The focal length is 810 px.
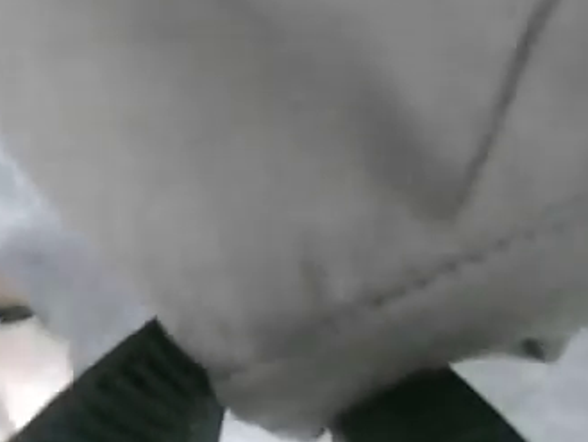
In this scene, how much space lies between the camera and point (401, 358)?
11.7cm

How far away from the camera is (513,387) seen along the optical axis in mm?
138

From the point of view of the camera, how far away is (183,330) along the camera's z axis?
0.121 meters

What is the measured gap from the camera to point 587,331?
0.395ft

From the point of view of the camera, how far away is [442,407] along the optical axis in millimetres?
103

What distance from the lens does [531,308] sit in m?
0.116

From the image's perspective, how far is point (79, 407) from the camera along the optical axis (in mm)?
99
